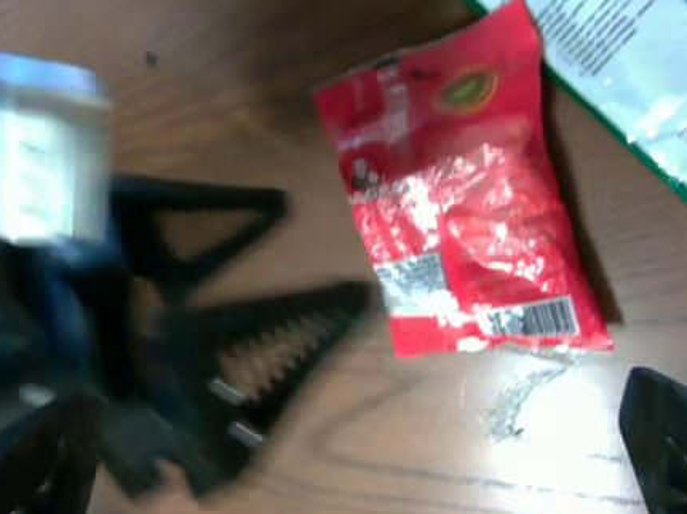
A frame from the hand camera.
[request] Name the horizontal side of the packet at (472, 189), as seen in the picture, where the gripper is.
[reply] Left.
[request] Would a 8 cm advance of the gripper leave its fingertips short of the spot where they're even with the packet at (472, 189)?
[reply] Yes.
